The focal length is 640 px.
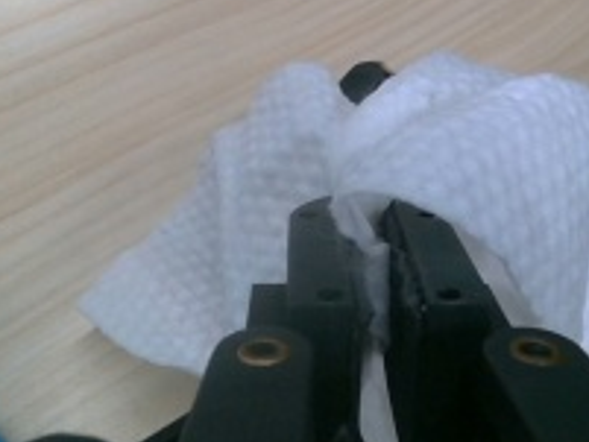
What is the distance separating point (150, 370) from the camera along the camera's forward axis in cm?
15.0

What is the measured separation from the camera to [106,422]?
0.470ft

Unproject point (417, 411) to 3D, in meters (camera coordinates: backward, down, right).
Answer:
(-0.071, 0.021, 0.014)

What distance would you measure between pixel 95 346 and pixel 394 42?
13.6cm

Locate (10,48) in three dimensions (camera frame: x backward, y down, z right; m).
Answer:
(-0.183, -0.050, -0.082)

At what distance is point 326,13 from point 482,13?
0.194 ft

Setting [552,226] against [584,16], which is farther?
[584,16]

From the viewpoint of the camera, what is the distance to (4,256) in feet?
0.51

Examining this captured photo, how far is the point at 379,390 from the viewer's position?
0.08 meters

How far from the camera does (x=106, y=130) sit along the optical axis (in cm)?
17.7

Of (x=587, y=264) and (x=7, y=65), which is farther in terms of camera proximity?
(x=7, y=65)

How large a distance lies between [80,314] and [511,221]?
0.349 ft

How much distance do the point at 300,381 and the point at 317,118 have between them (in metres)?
0.05

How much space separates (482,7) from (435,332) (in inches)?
7.54

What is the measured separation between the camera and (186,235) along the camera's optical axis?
0.13 m

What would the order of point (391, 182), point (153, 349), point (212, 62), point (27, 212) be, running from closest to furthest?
point (391, 182) → point (153, 349) → point (27, 212) → point (212, 62)

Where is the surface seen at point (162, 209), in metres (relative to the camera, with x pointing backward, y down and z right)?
(-0.169, -0.003, -0.035)

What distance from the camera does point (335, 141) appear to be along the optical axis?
10.0cm

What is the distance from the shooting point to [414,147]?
8.8 cm

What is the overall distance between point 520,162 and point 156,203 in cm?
10.7

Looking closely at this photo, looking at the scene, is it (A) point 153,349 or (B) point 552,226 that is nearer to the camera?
(B) point 552,226

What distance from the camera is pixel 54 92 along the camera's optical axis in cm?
17.9

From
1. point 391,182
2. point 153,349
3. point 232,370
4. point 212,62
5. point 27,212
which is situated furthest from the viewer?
point 212,62
